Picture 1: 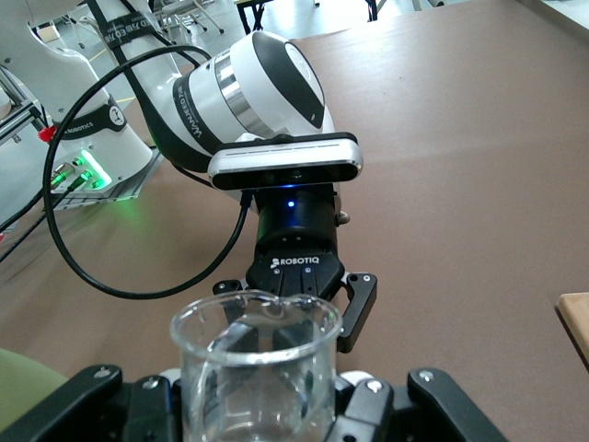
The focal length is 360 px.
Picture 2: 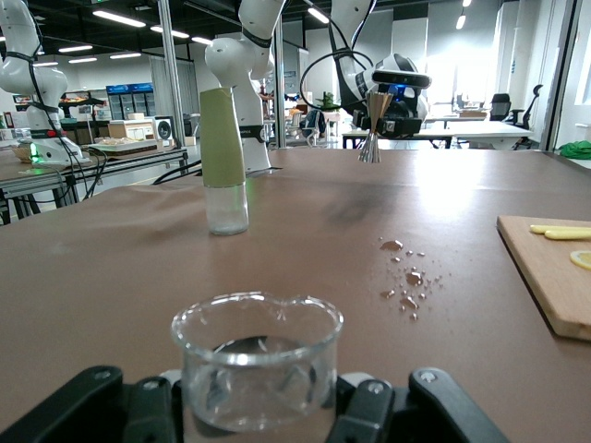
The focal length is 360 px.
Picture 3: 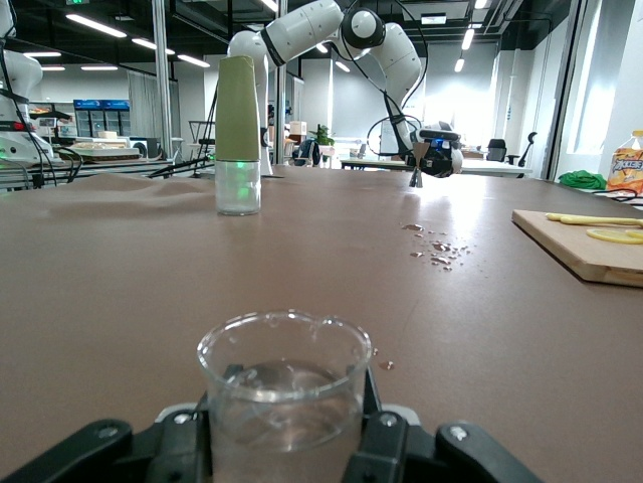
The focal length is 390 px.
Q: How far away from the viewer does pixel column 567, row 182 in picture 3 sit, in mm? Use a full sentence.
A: In camera coordinates, pixel column 567, row 182 in picture 3 has a depth of 1463 mm.
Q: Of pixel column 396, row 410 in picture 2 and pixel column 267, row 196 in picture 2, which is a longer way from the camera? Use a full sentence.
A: Looking at pixel column 396, row 410 in picture 2 and pixel column 267, row 196 in picture 2, the one further back is pixel column 267, row 196 in picture 2.
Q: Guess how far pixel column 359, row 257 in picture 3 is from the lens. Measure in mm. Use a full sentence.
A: Looking through the camera, pixel column 359, row 257 in picture 3 is about 418 mm away.
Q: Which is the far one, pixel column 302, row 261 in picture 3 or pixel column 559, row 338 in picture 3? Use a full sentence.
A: Between pixel column 559, row 338 in picture 3 and pixel column 302, row 261 in picture 3, the one that lies farther from the camera is pixel column 302, row 261 in picture 3.
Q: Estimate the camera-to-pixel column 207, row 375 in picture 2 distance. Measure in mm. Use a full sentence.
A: The depth of pixel column 207, row 375 in picture 2 is 102 mm.
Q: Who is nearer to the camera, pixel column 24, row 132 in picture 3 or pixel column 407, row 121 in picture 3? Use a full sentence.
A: The nearer to the camera, of pixel column 24, row 132 in picture 3 and pixel column 407, row 121 in picture 3, is pixel column 407, row 121 in picture 3.
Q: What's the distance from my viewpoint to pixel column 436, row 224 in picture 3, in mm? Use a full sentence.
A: The distance from the camera to pixel column 436, row 224 in picture 3 is 600 mm.
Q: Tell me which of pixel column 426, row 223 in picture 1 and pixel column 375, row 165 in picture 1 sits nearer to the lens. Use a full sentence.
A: From the camera's viewpoint, the closer of pixel column 426, row 223 in picture 1 and pixel column 375, row 165 in picture 1 is pixel column 426, row 223 in picture 1.
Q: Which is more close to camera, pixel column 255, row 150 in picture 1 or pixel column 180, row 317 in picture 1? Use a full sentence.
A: Looking at pixel column 255, row 150 in picture 1 and pixel column 180, row 317 in picture 1, the camera sits closer to pixel column 180, row 317 in picture 1.
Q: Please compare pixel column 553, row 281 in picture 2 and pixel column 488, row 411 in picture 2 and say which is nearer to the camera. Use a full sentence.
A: Comparing pixel column 553, row 281 in picture 2 with pixel column 488, row 411 in picture 2, the nearer to the camera is pixel column 488, row 411 in picture 2.
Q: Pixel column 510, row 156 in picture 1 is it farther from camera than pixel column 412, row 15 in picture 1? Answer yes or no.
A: no
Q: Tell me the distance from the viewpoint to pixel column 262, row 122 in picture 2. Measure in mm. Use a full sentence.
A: Pixel column 262, row 122 in picture 2 lies at roughly 1127 mm from the camera.
